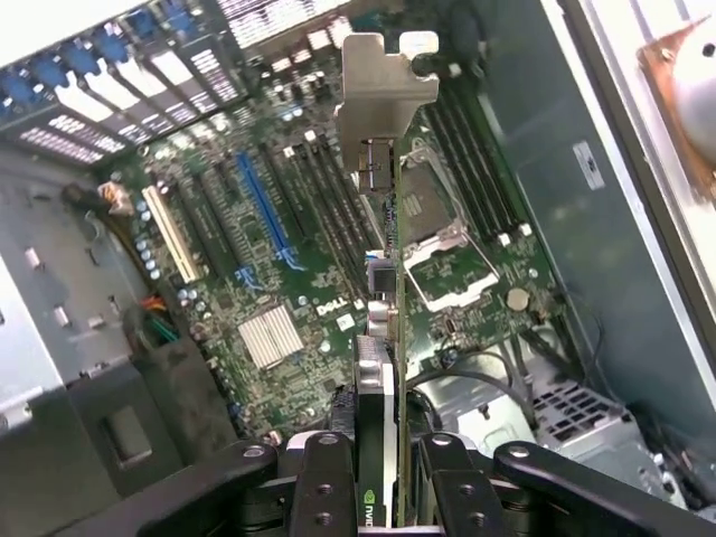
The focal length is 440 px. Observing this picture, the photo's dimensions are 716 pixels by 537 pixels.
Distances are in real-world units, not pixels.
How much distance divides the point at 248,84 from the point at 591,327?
14.04 inches

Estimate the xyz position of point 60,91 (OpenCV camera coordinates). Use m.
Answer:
(-0.181, -0.112, 0.267)

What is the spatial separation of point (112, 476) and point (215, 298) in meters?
0.169

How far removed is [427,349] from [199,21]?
29.9 centimetres

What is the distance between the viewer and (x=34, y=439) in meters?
0.236

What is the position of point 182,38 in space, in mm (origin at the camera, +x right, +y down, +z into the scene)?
(-107, -145, 269)

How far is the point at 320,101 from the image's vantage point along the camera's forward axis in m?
0.380

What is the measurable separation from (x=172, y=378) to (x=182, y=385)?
1.2cm

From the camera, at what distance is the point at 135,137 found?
356 mm

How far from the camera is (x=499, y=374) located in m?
0.405

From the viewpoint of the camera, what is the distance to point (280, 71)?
0.366 metres

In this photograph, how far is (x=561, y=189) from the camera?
31.9cm

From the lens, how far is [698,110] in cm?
39.2

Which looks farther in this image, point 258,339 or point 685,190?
point 685,190

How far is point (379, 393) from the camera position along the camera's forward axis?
128 mm

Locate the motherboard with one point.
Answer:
(270, 257)

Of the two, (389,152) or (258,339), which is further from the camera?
(258,339)

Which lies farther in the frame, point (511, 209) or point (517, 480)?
point (511, 209)
